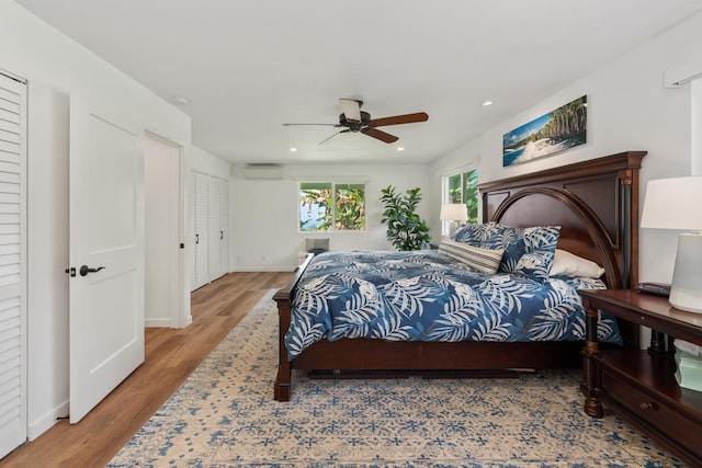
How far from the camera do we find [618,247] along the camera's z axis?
86.3 inches

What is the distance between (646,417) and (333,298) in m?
1.69

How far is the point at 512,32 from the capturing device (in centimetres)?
192

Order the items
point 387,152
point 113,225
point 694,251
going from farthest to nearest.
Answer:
point 387,152 > point 113,225 > point 694,251

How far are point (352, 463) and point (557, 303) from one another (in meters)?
1.60

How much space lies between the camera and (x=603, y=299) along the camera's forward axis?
1.75 metres

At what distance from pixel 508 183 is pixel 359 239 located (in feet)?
12.0

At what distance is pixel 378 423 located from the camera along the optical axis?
1.78 metres

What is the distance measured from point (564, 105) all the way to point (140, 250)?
12.4 feet

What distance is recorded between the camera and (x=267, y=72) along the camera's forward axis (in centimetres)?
243

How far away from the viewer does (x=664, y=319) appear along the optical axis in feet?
4.70

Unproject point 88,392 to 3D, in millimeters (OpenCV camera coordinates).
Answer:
(-1594, 965, 1915)

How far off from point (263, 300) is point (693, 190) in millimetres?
4207

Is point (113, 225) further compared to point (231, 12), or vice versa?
point (113, 225)

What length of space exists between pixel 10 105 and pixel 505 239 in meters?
3.33

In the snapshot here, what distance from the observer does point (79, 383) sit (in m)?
1.83

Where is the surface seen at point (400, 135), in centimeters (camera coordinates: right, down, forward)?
(67, -133, 426)

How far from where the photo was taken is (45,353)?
1785mm

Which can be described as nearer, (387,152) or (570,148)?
(570,148)

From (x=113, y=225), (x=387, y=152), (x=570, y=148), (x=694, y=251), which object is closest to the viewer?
(x=694, y=251)

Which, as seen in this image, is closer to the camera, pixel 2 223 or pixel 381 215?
pixel 2 223

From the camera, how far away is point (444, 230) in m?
5.81

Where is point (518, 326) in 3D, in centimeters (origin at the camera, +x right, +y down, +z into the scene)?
(109, 60, 206)
